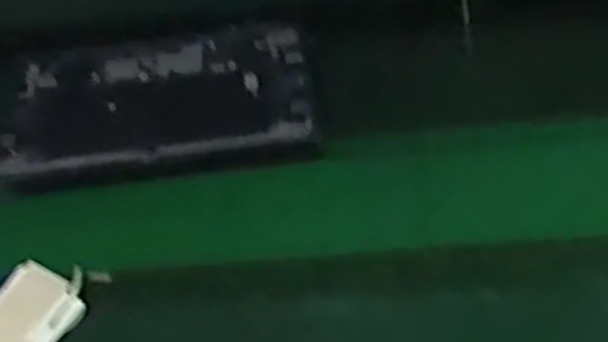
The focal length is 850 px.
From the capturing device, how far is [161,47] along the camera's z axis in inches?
30.69

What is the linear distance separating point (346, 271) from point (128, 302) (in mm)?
145

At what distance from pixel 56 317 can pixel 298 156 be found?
0.719 ft

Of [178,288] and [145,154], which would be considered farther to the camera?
[145,154]

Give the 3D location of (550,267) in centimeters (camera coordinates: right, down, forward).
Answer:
(16.5, 6.5, 55.6)

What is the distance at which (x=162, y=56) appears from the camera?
2.538 feet

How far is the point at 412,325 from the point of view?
546 mm

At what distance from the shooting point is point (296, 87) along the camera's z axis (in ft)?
2.358

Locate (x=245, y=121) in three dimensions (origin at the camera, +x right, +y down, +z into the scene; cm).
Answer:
(-4.7, -3.9, 70.1)

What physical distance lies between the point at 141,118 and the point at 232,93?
0.078 meters

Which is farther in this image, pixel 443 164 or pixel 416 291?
pixel 443 164

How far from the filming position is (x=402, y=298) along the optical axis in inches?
21.60

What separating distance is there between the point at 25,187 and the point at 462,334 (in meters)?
0.352

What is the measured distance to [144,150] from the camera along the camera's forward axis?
0.665 meters

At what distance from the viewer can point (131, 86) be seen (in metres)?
0.736

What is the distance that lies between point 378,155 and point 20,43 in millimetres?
391

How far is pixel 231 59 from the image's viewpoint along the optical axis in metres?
0.750

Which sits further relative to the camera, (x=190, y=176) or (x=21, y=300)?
(x=190, y=176)

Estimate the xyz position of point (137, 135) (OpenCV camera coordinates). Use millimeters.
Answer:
(-133, -28, 700)

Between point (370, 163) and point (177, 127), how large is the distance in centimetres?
16.0

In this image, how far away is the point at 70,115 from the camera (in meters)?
0.721
